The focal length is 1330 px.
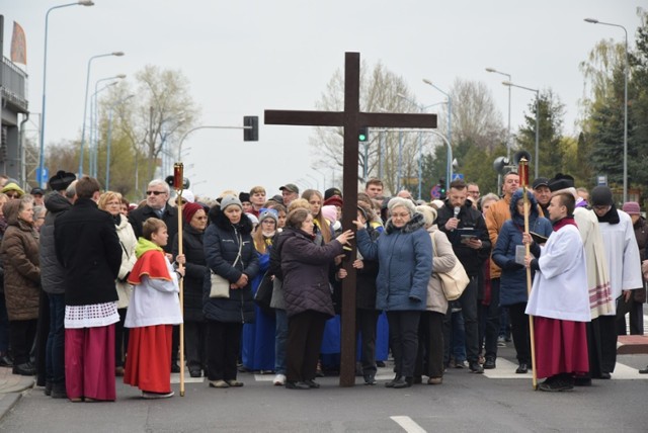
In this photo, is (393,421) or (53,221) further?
(53,221)

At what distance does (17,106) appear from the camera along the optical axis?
203 feet

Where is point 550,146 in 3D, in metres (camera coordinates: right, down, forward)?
(11.55, -3.59, 67.69)

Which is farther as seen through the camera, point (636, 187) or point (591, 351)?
point (636, 187)

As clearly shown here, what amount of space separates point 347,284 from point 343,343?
598 millimetres

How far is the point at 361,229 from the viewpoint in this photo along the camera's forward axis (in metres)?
13.6

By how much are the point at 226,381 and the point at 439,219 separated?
3.28 m

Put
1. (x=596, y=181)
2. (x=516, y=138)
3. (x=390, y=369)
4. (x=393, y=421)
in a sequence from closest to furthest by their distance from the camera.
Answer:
(x=393, y=421) → (x=390, y=369) → (x=596, y=181) → (x=516, y=138)

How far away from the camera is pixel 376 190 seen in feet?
56.5

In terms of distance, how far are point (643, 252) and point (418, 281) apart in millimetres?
5566

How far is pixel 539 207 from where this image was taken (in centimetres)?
1485

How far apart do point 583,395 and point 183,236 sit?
4.69m

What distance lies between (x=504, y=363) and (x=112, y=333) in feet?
16.8

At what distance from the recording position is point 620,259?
14531 millimetres

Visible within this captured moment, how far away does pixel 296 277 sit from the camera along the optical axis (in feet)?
43.3

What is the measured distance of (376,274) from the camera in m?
13.8

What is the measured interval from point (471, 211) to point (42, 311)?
495cm

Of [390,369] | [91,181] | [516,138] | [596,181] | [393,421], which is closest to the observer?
[393,421]

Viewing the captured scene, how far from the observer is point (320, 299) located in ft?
43.3

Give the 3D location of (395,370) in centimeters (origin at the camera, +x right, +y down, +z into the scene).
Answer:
(73, 157, 1352)

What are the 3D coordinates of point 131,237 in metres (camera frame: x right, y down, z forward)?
(-2.09, 0.23, 14.41)

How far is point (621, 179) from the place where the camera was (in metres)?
51.7
